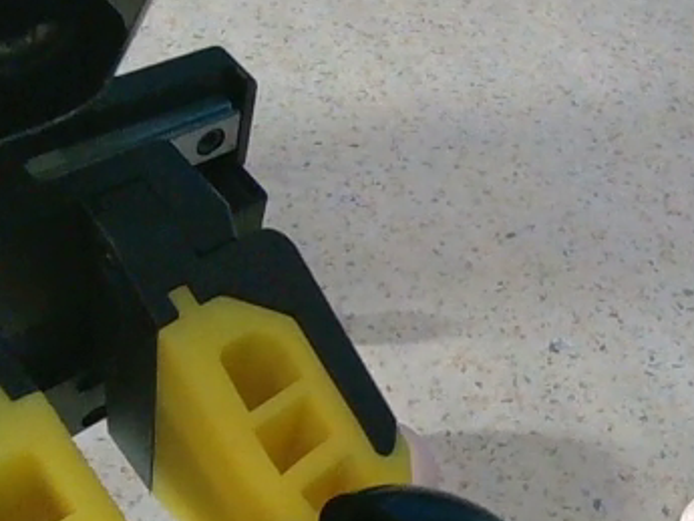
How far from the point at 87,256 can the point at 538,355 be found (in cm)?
24.7

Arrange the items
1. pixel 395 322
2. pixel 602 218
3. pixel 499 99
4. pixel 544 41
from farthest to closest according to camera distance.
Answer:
1. pixel 544 41
2. pixel 499 99
3. pixel 602 218
4. pixel 395 322

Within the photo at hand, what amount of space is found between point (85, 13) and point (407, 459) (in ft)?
0.247

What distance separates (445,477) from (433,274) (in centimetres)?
10.0

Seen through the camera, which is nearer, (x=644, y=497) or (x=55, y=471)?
(x=55, y=471)

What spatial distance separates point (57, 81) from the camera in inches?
3.34

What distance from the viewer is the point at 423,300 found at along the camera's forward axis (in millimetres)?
352

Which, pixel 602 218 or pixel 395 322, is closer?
pixel 395 322

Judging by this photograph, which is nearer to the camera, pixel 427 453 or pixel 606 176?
pixel 427 453

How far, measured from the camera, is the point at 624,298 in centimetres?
35.2

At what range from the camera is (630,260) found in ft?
1.201

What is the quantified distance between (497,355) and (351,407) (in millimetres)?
227

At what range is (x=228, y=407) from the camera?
0.109m

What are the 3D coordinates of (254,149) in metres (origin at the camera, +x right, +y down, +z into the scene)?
(-0.047, -0.055, 0.413)

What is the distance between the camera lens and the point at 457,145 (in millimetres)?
414

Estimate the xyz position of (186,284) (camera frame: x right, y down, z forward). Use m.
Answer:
(-0.023, 0.004, 0.113)

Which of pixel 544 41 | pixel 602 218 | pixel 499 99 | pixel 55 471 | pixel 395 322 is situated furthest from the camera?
pixel 544 41

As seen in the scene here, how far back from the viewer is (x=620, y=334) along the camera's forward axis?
339 mm

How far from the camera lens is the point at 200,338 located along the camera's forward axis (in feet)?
0.362

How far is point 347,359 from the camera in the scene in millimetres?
119

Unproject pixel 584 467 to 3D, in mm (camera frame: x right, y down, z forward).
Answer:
(93, 81, 299)
